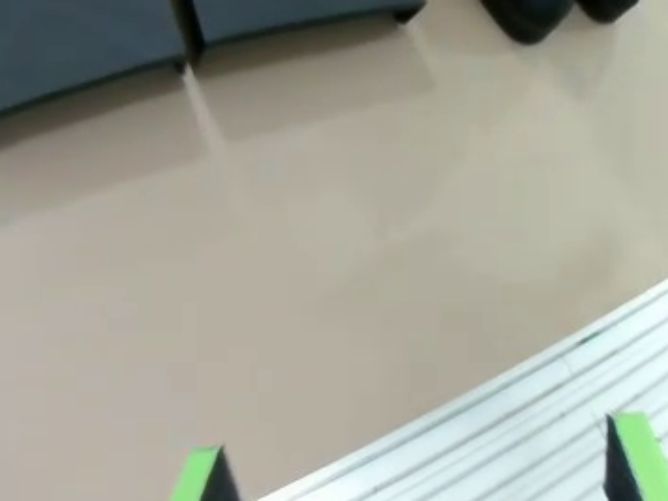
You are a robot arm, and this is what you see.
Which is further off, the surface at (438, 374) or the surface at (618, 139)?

the surface at (618, 139)

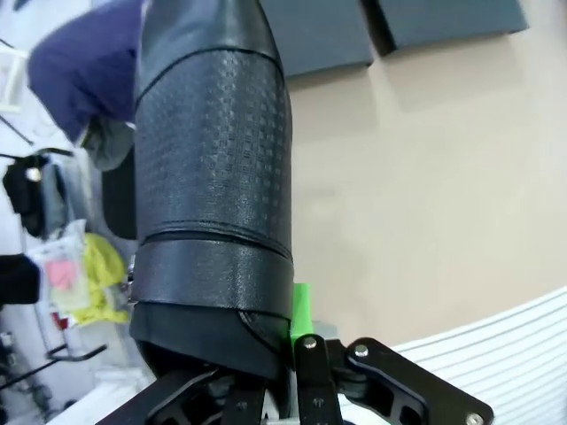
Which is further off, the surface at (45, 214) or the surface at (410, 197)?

the surface at (45, 214)

